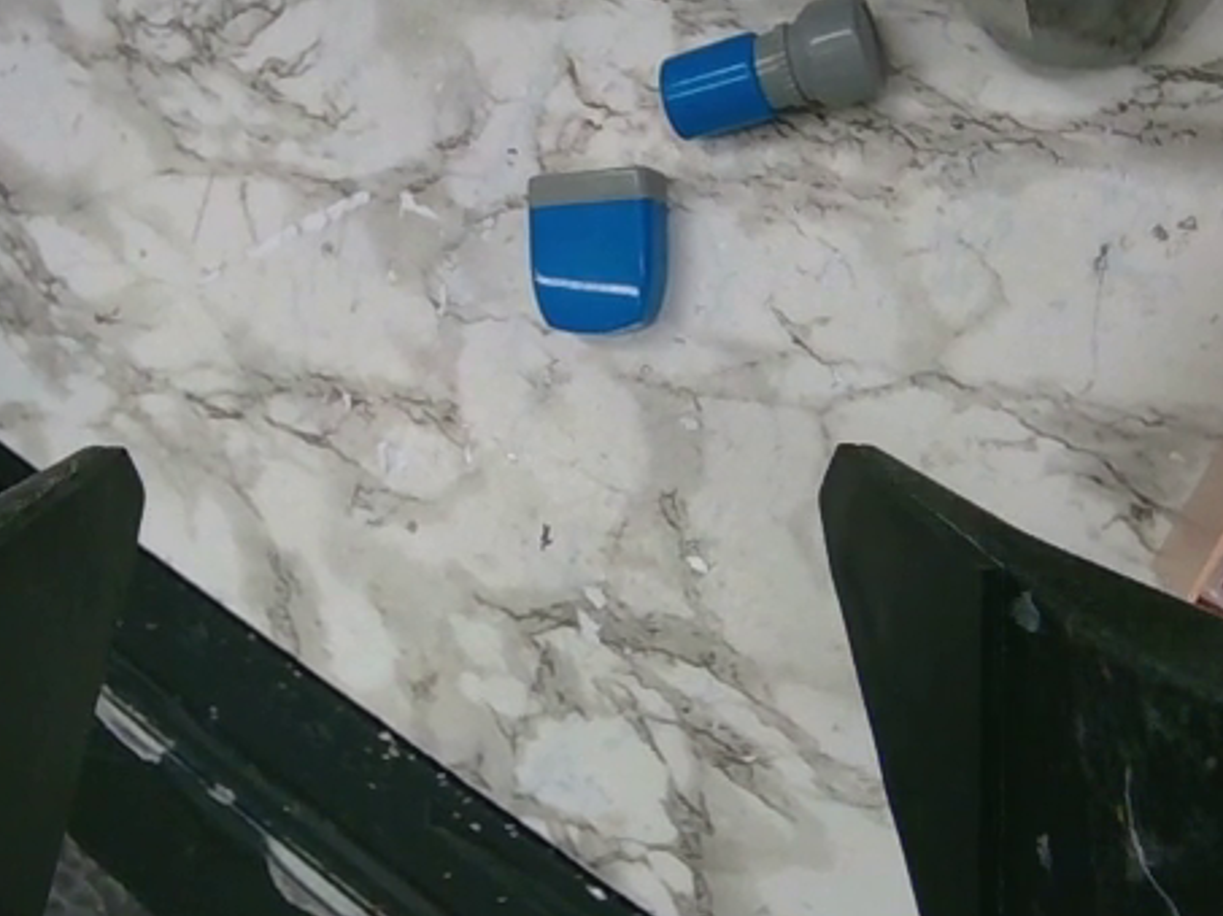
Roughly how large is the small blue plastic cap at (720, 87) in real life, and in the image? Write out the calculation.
Real span ≈ 2.9 cm
Endpoints: (665, 103), (756, 77)
Span in pixels = √((756 − 665)² + (103 − 77)²) = 95 px
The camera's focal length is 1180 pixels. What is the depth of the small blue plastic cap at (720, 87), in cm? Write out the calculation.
Depth = focal length × real span / span in pixels = 1180 × 2.9 / 95 = 36.0 cm
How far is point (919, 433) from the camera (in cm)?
35.3
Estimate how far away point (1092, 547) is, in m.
0.331
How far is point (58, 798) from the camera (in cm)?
12.3
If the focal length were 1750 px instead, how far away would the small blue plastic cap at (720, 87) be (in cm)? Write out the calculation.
Depth = focal length × real span / span in pixels = 1750 × 2.9 / 95 = 53.4 cm
